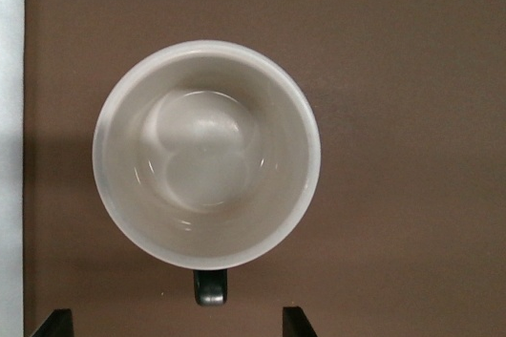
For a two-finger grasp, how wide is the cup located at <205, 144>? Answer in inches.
3.7 inches
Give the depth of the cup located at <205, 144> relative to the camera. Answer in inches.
9.2 inches
